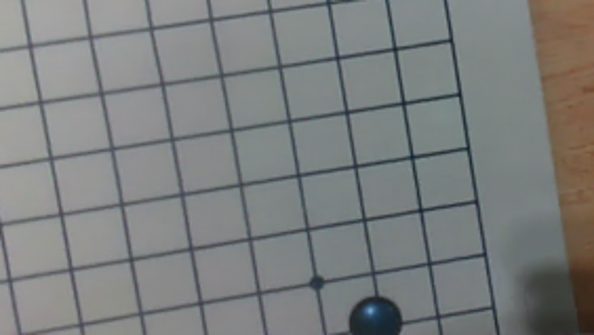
the surface at column 392, row 239 camera range: 395 mm.
the surface at column 439, row 116 camera range: 391 mm.
the surface at column 302, row 234 z-depth: 398 mm.
Euclidean distance the surface at column 403, row 70 to the surface at column 371, row 188: 51 mm.
